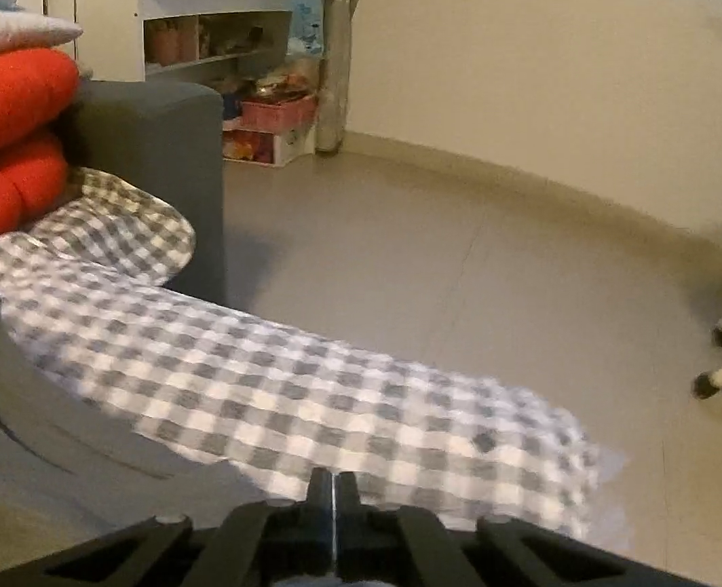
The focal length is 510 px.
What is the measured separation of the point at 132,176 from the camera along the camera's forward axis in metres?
0.594

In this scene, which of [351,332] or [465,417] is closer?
[465,417]

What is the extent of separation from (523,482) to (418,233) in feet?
3.792

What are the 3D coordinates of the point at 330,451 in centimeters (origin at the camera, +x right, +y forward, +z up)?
(-1.8, 28.1, -9.1)

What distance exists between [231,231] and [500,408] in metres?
1.121

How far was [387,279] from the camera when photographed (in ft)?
3.874

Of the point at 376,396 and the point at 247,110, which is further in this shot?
the point at 247,110

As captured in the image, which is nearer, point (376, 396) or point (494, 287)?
point (376, 396)

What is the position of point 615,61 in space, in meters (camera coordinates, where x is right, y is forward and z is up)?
(0.862, 1.434, 0.815)

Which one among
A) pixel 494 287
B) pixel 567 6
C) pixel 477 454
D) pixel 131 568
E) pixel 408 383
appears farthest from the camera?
pixel 567 6

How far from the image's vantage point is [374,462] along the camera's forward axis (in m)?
0.277

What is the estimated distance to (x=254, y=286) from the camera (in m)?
1.114

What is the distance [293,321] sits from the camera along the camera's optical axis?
1017mm

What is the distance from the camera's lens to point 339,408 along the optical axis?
1.026 feet

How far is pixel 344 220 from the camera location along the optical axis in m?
1.425

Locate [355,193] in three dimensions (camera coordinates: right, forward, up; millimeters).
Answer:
(-15, 1598, 320)

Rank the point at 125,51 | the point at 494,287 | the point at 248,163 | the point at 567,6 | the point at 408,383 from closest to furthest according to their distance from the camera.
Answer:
the point at 408,383
the point at 125,51
the point at 494,287
the point at 567,6
the point at 248,163

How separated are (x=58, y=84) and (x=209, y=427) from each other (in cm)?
49.4

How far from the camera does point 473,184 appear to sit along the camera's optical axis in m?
1.779

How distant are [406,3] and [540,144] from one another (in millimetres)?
699

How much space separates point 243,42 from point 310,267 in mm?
953

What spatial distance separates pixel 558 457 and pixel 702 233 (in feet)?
5.586

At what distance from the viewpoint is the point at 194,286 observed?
75.1 cm
